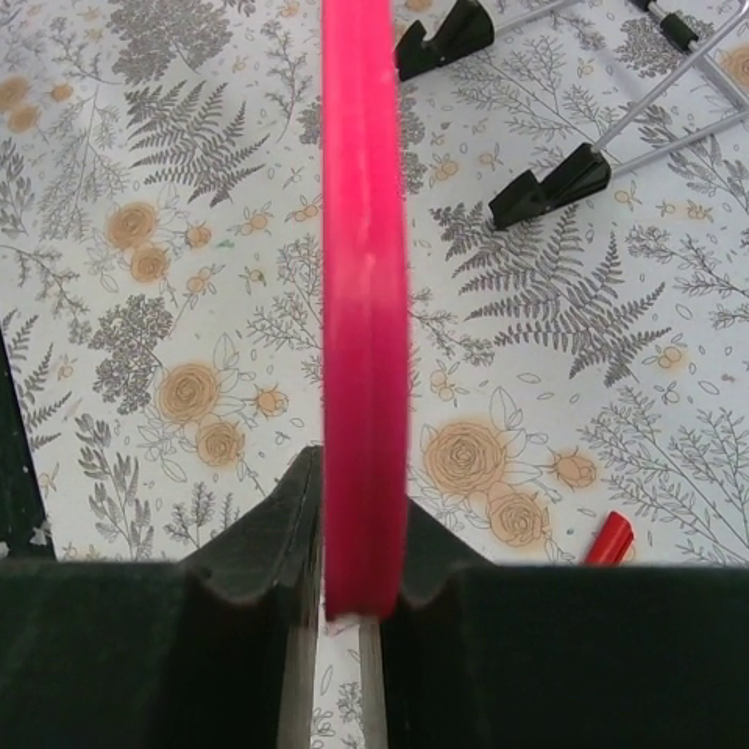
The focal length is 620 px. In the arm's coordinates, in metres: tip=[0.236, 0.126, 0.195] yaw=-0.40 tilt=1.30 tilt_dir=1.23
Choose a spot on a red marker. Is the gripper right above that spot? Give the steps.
Red marker: at (614, 542)
Spot straight below the gripper: (413, 563)
Offset right in the picture ≈ 0.097 m
Offset up in the picture ≈ 0.005 m
Picture right, in the arm's axes = (cos(yaw), sin(yaw)) = (cos(-0.40), sin(-0.40)) = (0.921, -0.389)
Picture up, in the arm's axes = (-sin(yaw), cos(yaw)) = (0.389, 0.921)
Move = offset right × picture right + offset up × picture up = 0.097 × (0.921, -0.389) + 0.005 × (0.389, 0.921) = (0.091, -0.033) m
Goal = tip + move = (0.236, 0.126) + (0.091, -0.033) = (0.327, 0.093) m
Distance to move = √(0.091² + (-0.033)²) = 0.097 m
Lined up (within 0.02 m)? 0.097 ≥ 0.02, so no
